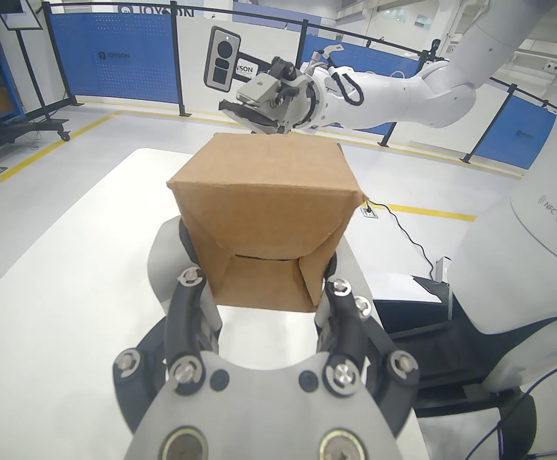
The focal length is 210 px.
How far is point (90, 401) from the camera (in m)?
0.203
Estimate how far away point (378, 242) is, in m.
1.465
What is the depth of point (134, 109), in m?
2.751
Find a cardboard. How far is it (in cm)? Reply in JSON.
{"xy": [267, 206], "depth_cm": 8.2}
